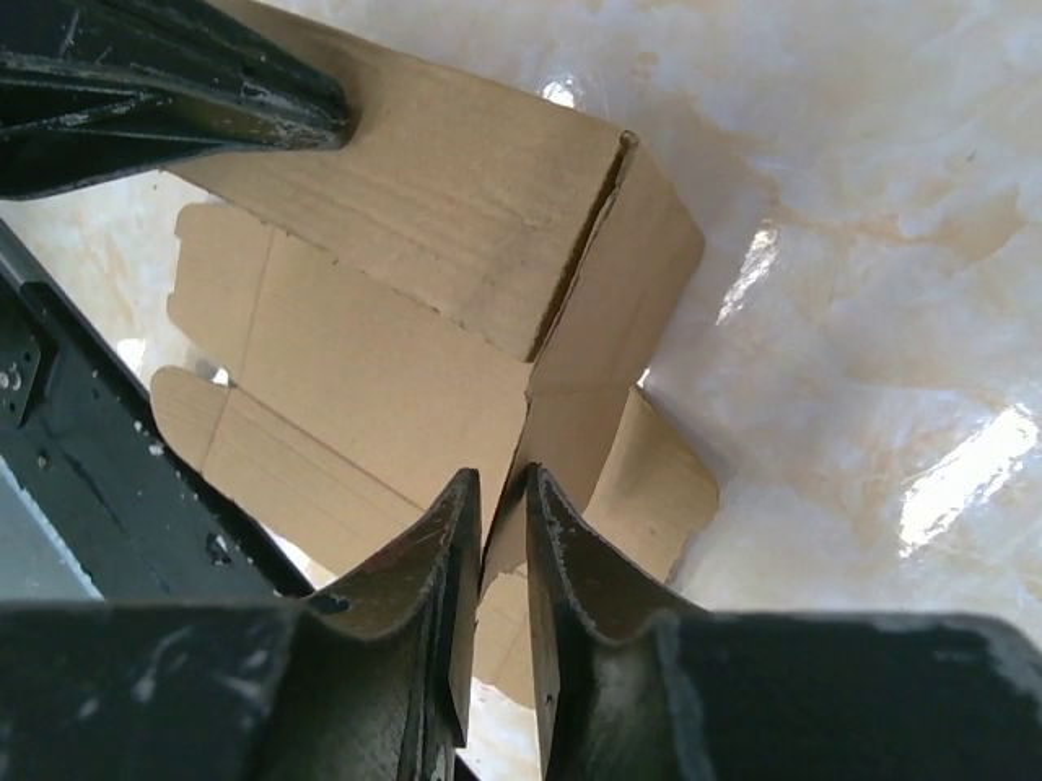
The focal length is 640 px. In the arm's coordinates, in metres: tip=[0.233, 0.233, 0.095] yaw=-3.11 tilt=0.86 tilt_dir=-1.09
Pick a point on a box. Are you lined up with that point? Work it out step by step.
Box: pixel (429, 300)
Going straight down, the gripper lands at: (574, 448)
Error right in the picture: about -0.015 m
Error up in the picture: about 0.041 m
Picture right, in the arm's axes = (cos(yaw), sin(yaw)) = (cos(-3.11), sin(-3.11)) = (-1.000, -0.032)
Picture up, in the arm's axes = (-sin(yaw), cos(yaw)) = (0.032, -1.000)
Move = error right * picture right + error up * picture up = -0.015 * (-1.000, -0.032) + 0.041 * (0.032, -1.000) = (0.016, -0.041) m
Goal = tip + move = (0.233, 0.233) + (0.016, -0.041) = (0.249, 0.192) m
Distance to move = sqrt(0.016^2 + (-0.041)^2) = 0.044 m
Lined up (within 0.02 m)? 0.044 >= 0.02, so no
